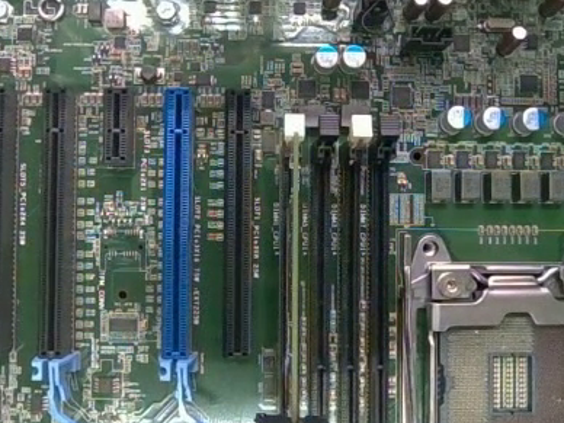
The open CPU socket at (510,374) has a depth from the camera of 20.1cm.
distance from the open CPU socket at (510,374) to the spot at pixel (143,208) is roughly 14.1cm
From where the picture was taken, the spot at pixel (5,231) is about 19.5cm away.
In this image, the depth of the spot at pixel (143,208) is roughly 19.9cm.
